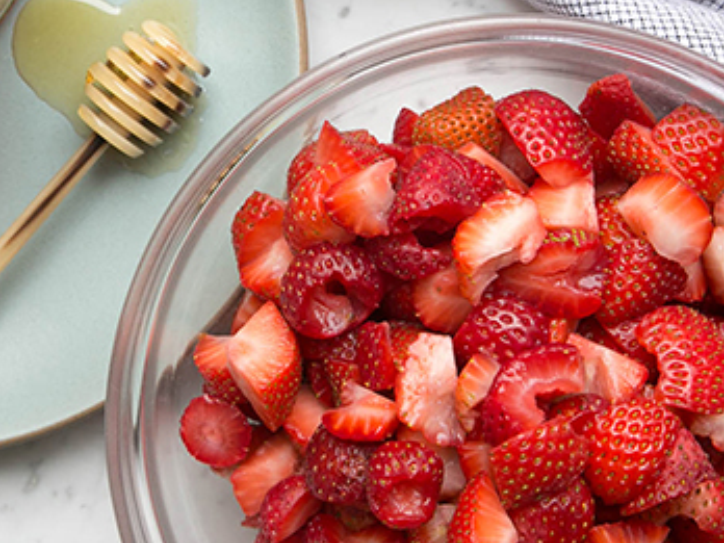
longest dimension the sliced strawberry piece seen at column 267, row 365
(Unit: m)
Answer:
About 0.028 m
distance from the wooden honey dipper seen at column 115, row 121 to the sliced strawberry piece seen at column 267, row 365 (m)?
Answer:
About 0.086 m
